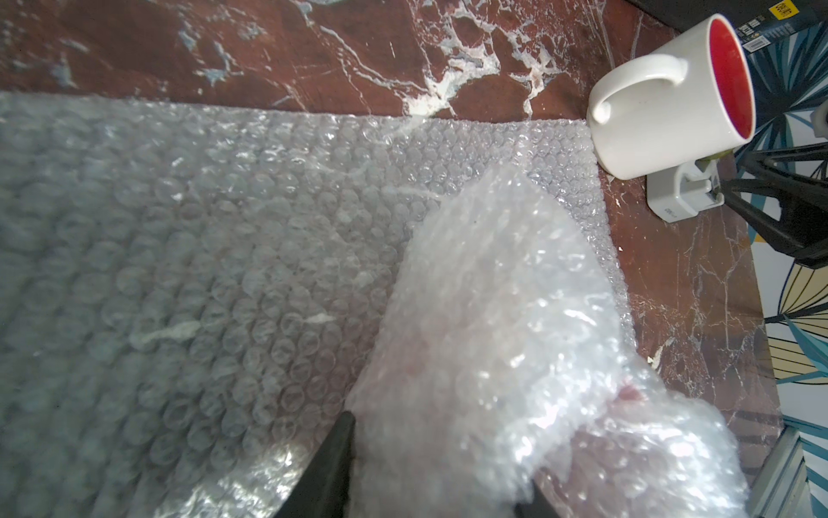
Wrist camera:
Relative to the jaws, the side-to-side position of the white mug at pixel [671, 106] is 17.8 cm to the right.
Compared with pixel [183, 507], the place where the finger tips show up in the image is higher.
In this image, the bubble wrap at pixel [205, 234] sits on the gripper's left.
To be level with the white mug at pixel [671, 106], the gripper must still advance 15.9 cm.
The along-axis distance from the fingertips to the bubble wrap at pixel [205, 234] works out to 4.4 cm.
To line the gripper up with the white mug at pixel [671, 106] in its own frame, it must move 8.5 cm up.
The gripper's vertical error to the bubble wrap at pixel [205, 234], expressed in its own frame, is 4.4 cm up.
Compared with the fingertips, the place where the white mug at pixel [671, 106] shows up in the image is higher.
